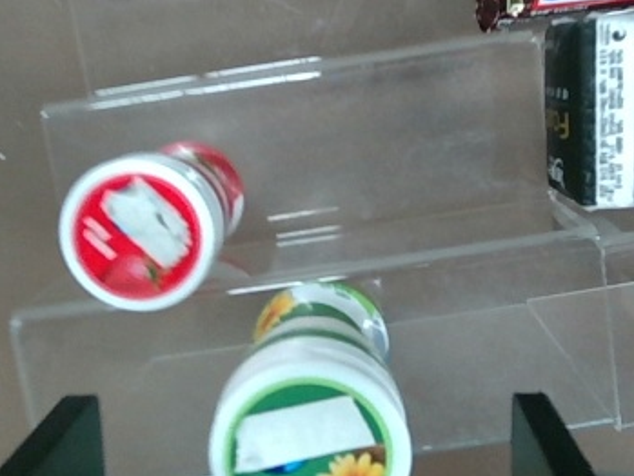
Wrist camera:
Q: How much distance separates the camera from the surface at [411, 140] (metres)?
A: 0.395 metres
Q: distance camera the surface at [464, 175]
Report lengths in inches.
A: 15.5 inches
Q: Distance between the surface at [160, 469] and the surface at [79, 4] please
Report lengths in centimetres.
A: 25.9 centimetres
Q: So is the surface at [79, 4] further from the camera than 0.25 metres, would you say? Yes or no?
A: yes
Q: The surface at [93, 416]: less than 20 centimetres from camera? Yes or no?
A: yes
